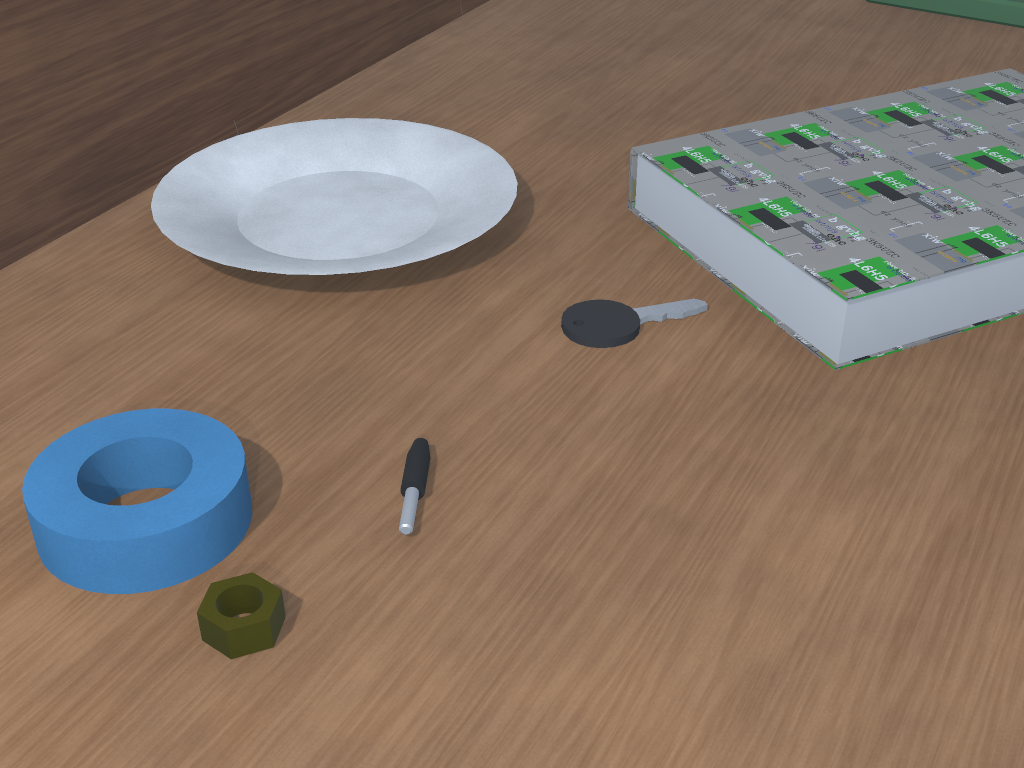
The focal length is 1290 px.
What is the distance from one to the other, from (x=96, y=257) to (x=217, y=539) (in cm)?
19.9

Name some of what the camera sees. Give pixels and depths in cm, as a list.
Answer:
- plate (334, 196): 54.9 cm
- nut (238, 602): 34.2 cm

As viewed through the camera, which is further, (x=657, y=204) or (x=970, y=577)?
(x=657, y=204)

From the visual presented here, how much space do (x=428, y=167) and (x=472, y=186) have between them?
0.106 ft

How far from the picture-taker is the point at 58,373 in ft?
1.452

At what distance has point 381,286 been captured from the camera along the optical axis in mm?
492

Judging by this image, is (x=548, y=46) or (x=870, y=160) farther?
(x=548, y=46)

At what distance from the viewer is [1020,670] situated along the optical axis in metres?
0.326

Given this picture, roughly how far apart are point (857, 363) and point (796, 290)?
3.3 cm

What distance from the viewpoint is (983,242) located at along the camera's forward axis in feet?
1.504

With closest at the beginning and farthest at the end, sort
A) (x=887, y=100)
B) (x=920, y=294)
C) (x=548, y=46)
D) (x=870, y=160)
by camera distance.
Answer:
1. (x=920, y=294)
2. (x=870, y=160)
3. (x=887, y=100)
4. (x=548, y=46)

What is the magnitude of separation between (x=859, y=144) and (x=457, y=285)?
0.587 ft

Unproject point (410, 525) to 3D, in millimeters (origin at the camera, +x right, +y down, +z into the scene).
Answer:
(-29, 40, 367)

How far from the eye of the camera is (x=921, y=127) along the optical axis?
1.790ft

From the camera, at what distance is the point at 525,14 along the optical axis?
0.764 m

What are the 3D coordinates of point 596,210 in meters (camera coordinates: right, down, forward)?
(0.036, -0.073, 0.545)

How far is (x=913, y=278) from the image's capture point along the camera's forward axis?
0.437m

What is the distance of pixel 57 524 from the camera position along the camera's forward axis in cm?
34.6
